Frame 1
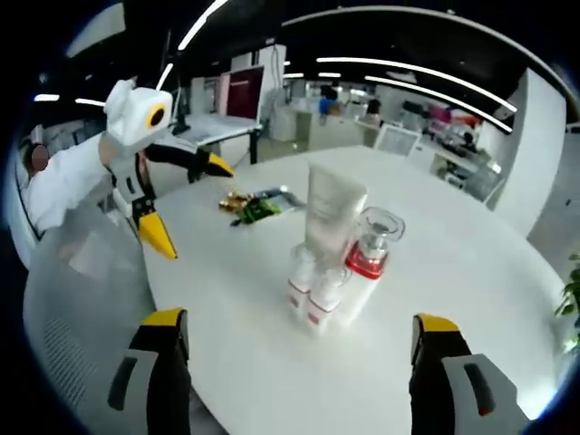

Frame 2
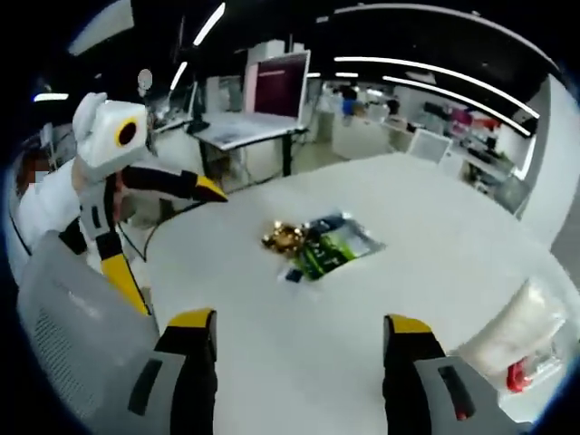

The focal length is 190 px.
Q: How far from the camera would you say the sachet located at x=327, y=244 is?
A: 31.7 cm.
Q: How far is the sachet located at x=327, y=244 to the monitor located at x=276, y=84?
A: 52.8 cm.
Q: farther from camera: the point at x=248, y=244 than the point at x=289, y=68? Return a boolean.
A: False
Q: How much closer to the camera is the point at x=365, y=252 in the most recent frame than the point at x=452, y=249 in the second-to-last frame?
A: 6.6 cm.
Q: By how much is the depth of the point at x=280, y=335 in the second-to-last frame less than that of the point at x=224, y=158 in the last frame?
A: 175.4 cm.
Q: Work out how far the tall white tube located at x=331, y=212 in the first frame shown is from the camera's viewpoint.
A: 17.2 cm.
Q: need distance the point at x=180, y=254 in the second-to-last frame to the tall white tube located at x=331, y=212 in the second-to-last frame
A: 29.4 cm.
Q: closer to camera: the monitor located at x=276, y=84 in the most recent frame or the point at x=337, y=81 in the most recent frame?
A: The monitor located at x=276, y=84 in the most recent frame.
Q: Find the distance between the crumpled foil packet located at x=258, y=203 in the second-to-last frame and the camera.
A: 44.9 cm.
